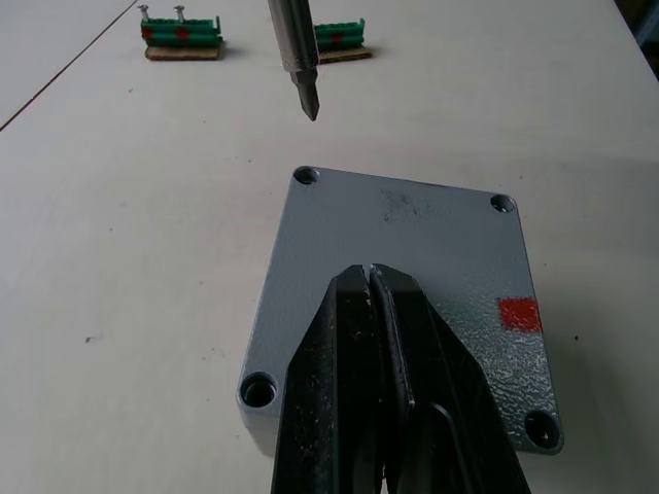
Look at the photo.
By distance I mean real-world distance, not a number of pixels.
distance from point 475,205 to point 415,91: 15 cm
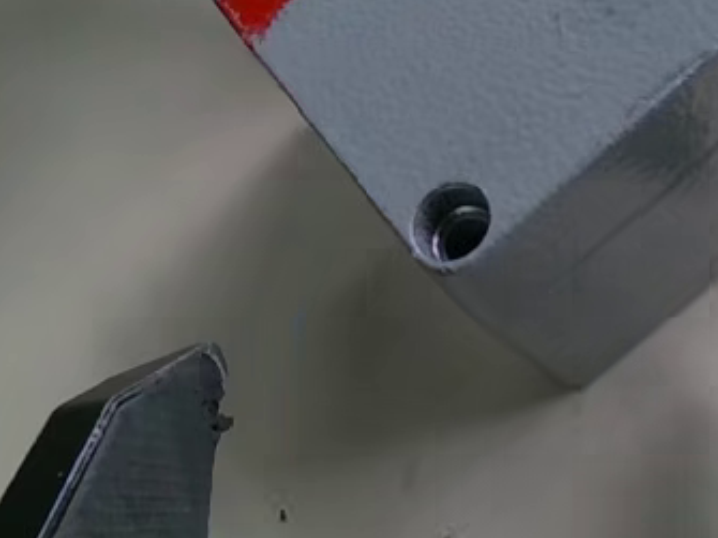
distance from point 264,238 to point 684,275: 8 cm
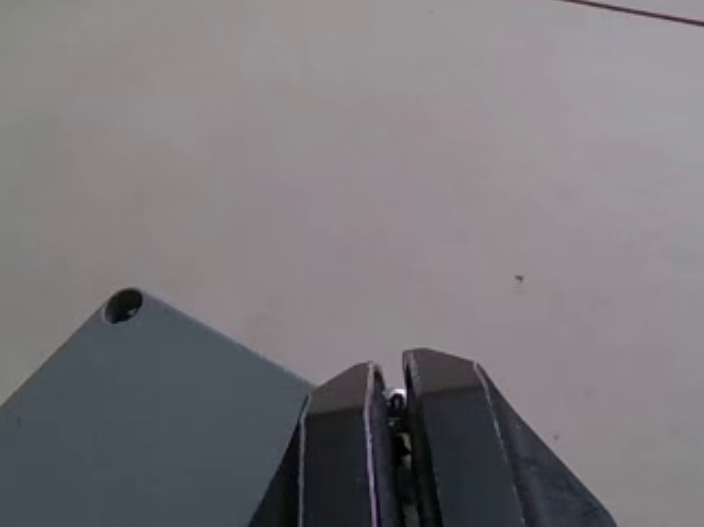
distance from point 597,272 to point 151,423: 11 cm
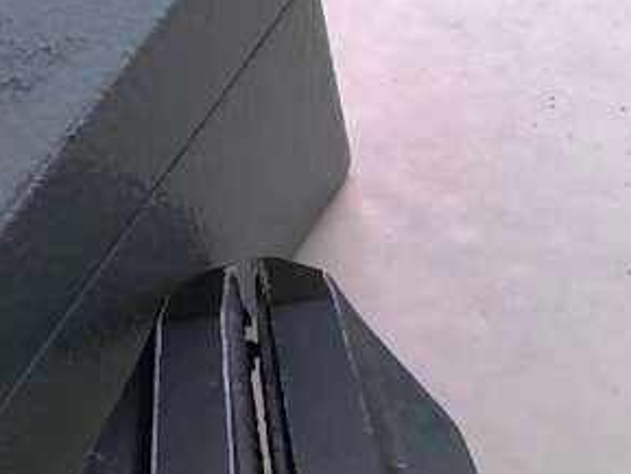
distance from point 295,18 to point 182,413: 5 cm
